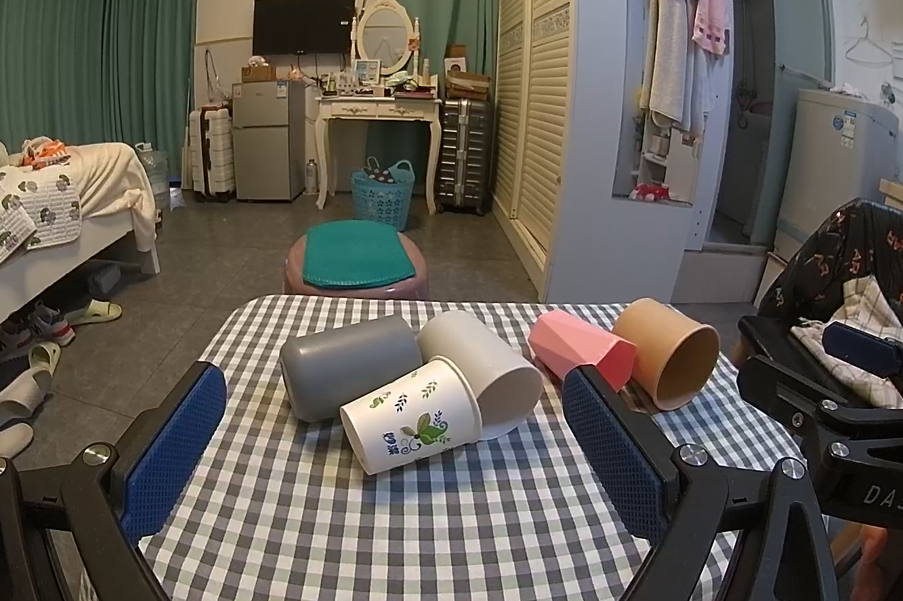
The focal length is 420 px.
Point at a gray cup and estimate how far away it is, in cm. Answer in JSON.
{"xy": [347, 365], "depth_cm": 29.6}
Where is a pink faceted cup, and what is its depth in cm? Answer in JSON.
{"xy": [581, 351], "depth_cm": 31.4}
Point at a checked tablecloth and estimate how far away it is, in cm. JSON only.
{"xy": [395, 544], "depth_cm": 20.7}
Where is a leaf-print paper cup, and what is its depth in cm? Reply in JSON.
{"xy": [412, 426], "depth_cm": 25.0}
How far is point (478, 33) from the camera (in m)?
2.489
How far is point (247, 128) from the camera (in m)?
2.505
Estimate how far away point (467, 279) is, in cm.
172.3
